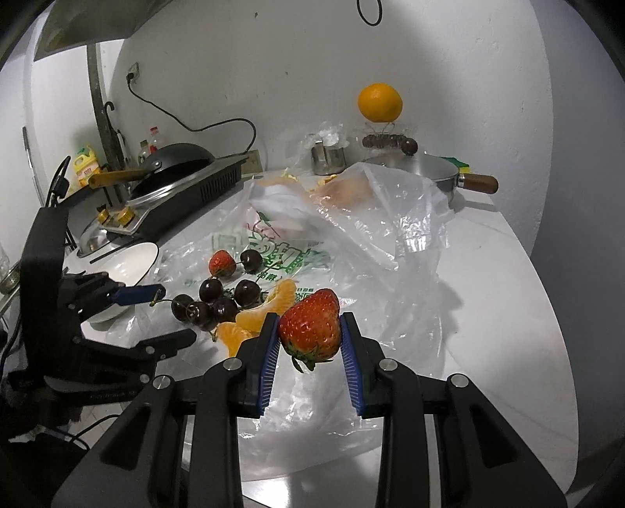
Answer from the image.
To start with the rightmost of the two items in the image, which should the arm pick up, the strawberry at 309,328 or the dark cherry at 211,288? the strawberry
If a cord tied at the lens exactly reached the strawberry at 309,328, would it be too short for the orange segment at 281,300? yes
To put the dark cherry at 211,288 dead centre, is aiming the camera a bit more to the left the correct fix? yes
